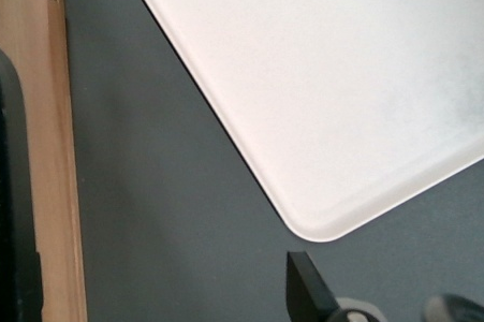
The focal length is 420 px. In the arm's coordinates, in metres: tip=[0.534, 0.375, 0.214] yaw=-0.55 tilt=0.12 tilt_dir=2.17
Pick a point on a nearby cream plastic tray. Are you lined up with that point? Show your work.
Nearby cream plastic tray: at (321, 42)
Spot straight below the gripper: (204, 155)
Offset right in the image ≈ 0.103 m
Offset up in the image ≈ 0.100 m
Image right, in the arm's axes = (cos(yaw), sin(yaw)) = (cos(-0.55), sin(-0.55)) = (0.853, -0.523)
Image up, in the arm's axes = (-sin(yaw), cos(yaw)) = (0.523, 0.853)
Move = offset right × image right + offset up × image up = 0.103 × (0.853, -0.523) + 0.100 × (0.523, 0.853) = (0.140, 0.031) m
New position = tip + move = (0.534, 0.375) + (0.140, 0.031) = (0.674, 0.406) m
Length of the move = √(0.140² + 0.031²) = 0.143 m
Lined up (within 0.02 m)? 0.143 ≥ 0.02, so no
